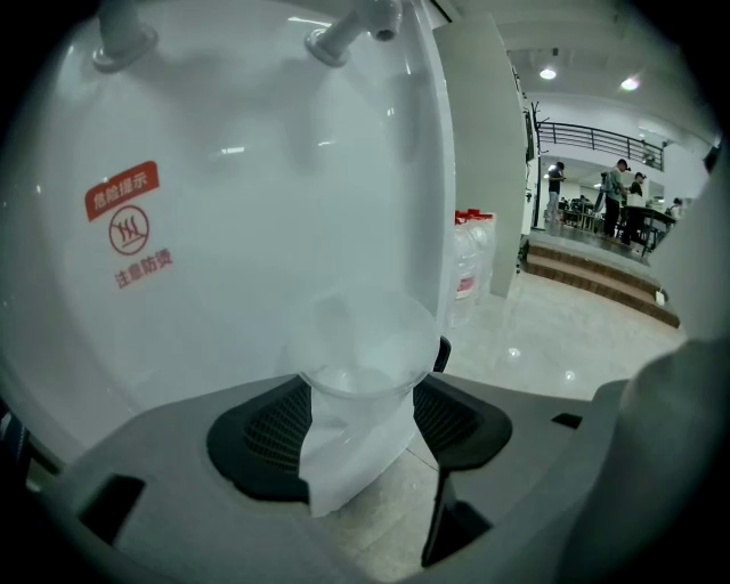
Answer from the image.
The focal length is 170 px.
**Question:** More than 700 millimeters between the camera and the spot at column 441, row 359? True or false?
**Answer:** False

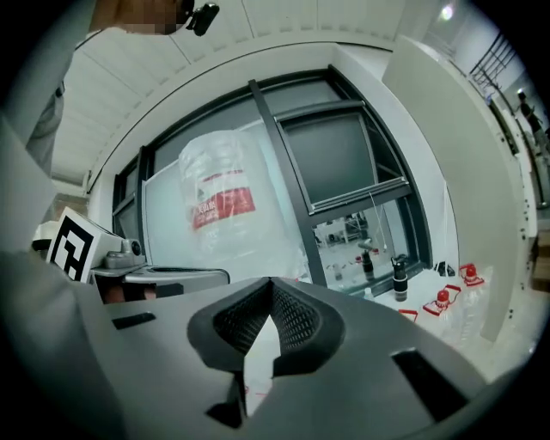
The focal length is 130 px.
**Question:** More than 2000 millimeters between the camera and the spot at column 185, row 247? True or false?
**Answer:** False

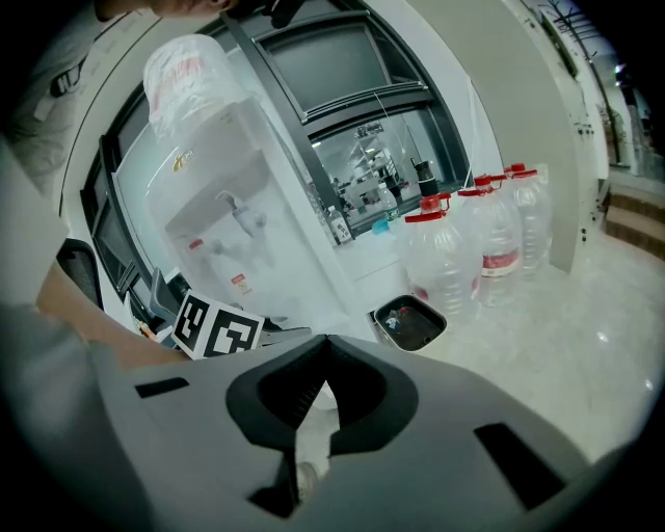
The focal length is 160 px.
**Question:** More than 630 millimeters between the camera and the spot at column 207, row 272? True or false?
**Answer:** False

